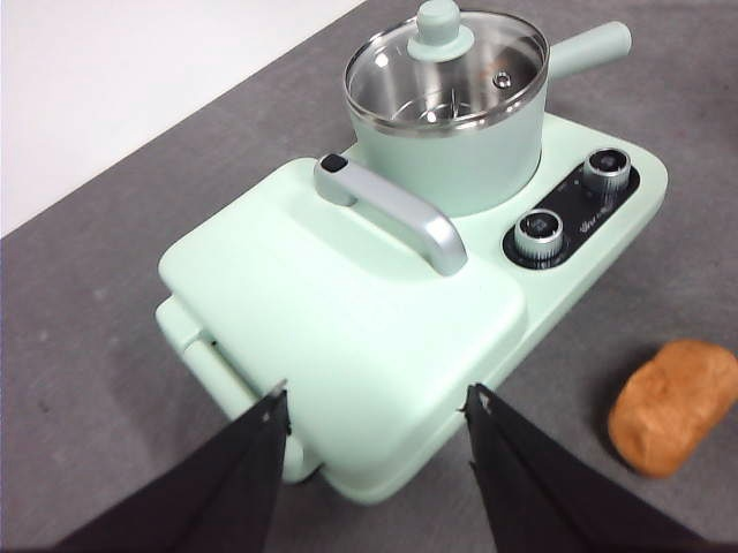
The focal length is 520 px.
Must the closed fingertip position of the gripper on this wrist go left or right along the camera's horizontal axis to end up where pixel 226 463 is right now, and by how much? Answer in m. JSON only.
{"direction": "left", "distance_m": 0.026}

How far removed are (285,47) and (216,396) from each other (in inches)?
23.63

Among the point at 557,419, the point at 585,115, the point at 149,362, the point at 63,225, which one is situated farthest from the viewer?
the point at 63,225

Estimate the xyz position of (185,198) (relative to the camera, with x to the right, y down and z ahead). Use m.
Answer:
(-0.221, -0.090, 0.603)

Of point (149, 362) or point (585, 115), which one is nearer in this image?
point (149, 362)

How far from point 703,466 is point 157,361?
423 mm

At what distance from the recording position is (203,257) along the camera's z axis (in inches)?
16.05

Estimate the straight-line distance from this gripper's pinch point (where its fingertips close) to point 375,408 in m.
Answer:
0.183

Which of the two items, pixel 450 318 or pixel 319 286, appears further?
pixel 319 286

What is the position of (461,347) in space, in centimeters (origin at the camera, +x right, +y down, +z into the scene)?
(5.0, 4.2, 31.4)

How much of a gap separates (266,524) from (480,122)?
31.3 cm

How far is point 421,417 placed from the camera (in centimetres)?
29.7

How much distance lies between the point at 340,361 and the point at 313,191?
16.6 cm

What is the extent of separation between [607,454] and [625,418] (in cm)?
4.3

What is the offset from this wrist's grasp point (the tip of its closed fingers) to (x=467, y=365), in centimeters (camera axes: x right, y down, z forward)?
(5.2, 2.3, 18.7)

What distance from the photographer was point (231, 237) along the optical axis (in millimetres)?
416

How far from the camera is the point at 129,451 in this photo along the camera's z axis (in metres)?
0.413

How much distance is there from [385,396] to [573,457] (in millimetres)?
223

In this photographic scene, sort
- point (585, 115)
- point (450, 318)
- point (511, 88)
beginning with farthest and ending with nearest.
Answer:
point (585, 115) > point (511, 88) > point (450, 318)

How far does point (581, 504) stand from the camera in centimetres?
7.4

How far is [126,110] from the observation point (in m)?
0.662

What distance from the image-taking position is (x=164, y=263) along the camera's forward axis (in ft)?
1.364

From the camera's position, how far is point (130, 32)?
24.55 inches

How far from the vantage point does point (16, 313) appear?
0.538 metres

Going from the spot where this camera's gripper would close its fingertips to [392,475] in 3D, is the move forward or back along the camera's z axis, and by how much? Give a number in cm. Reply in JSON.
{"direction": "forward", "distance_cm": 18.1}

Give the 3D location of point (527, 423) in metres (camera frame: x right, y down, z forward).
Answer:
(0.028, 0.028, 0.099)

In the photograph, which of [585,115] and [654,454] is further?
[585,115]
